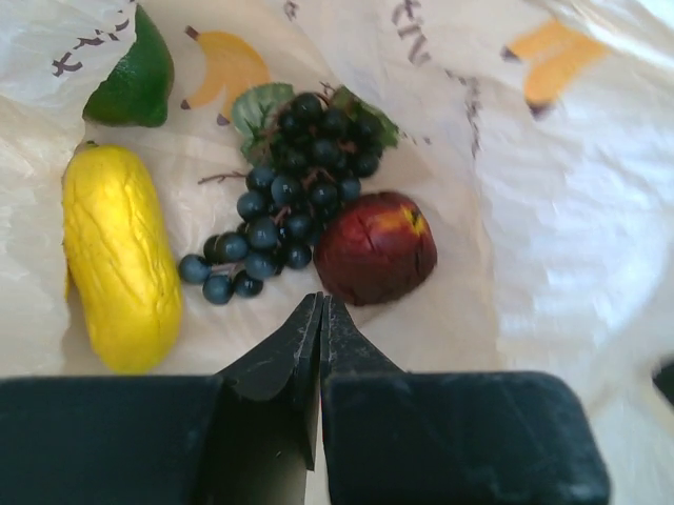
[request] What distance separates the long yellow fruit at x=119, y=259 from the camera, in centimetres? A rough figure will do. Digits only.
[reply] 20
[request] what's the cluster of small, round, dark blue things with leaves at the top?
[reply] it looks like a bunch of grapes, probably fake ones.
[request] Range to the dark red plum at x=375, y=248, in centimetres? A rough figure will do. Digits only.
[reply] 22
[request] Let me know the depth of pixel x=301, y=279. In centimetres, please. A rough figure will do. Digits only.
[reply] 27
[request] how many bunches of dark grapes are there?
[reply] there's one bunch of dark grapes.
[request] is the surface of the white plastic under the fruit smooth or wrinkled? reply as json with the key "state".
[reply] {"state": "wrinkled"}
